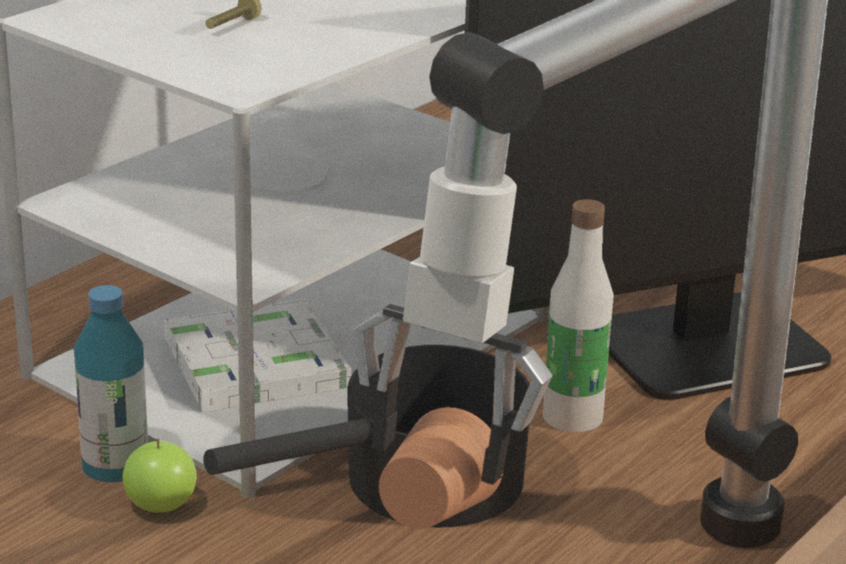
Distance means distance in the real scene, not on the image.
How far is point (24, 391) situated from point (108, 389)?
0.220 m

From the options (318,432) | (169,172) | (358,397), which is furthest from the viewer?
(169,172)

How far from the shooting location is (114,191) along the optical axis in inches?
71.17

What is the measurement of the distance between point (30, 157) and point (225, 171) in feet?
1.028

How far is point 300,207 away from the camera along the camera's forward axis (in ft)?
5.862

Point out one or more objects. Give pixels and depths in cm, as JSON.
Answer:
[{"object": "bottle", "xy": [109, 388], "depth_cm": 165.3}, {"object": "cup", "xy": [437, 469], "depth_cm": 134.9}]

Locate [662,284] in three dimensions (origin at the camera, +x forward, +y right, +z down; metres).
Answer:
(1.890, 0.247, 0.002)

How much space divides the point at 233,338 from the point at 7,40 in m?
0.418

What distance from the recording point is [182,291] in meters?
2.039

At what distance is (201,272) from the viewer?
165.9 centimetres

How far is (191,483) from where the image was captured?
1645mm

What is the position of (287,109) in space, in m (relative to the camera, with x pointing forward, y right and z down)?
(2.008, -0.148, -0.189)

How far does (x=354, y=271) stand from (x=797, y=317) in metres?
0.497

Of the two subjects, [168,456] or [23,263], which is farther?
[23,263]

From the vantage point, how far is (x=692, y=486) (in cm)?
172.1

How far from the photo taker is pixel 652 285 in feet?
6.187

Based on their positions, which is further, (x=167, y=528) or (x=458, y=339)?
(x=458, y=339)

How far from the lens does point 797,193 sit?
148.7 centimetres
